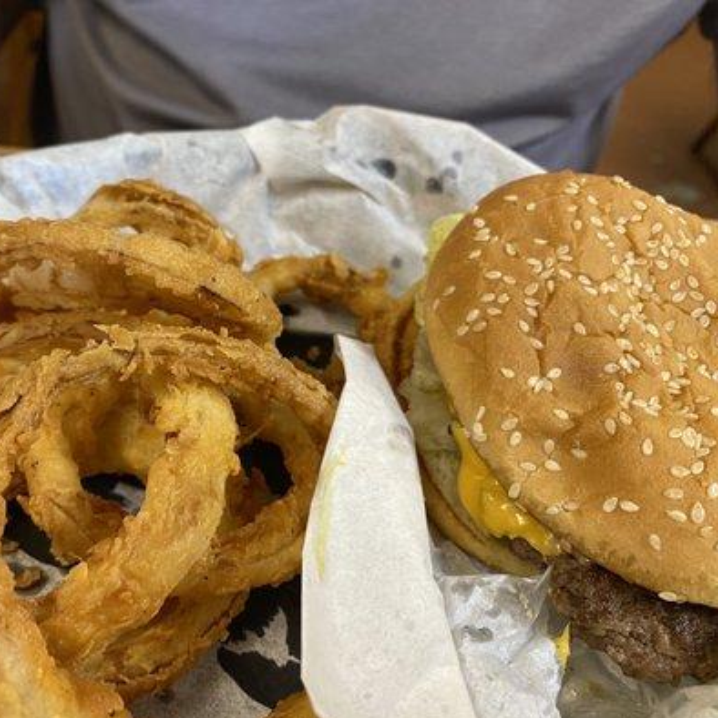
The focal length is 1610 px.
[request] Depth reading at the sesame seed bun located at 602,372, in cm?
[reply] The depth is 36.4 centimetres.
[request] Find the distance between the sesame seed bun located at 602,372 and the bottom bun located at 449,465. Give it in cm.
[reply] The distance is about 4.6 centimetres.
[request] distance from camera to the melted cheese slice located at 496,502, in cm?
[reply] Its depth is about 37.0 centimetres.
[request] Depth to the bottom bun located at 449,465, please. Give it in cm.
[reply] 38.8 centimetres.
